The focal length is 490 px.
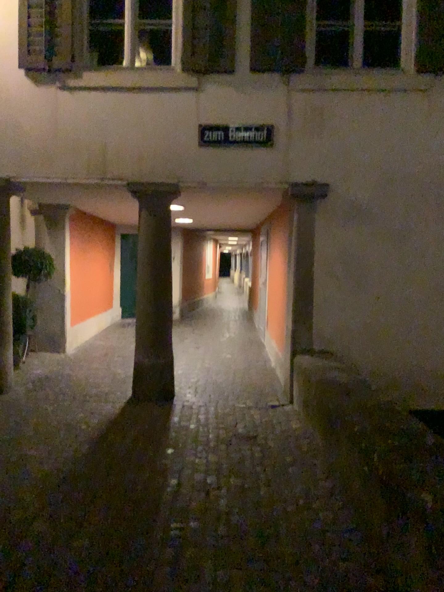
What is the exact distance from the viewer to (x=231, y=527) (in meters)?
2.82

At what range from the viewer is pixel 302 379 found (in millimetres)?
4672

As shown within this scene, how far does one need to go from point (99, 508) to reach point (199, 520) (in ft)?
2.01

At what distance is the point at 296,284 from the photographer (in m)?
4.98

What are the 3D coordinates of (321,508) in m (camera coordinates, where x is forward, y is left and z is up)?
(3.06, -0.63, -1.38)

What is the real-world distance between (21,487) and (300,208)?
346 centimetres

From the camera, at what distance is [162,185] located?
493 centimetres

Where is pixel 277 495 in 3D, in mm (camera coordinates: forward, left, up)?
(3234, -374, -1360)

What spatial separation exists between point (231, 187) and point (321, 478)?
9.53 feet

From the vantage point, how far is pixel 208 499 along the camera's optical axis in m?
3.13

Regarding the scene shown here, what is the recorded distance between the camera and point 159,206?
4961 millimetres

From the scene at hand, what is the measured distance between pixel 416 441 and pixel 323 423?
3.34ft

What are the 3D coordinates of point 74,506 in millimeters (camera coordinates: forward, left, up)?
(2990, 901, -1329)

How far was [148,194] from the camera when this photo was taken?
16.2ft

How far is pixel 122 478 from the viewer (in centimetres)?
337

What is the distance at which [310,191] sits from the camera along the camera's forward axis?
16.1 ft

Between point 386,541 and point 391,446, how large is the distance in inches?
18.1
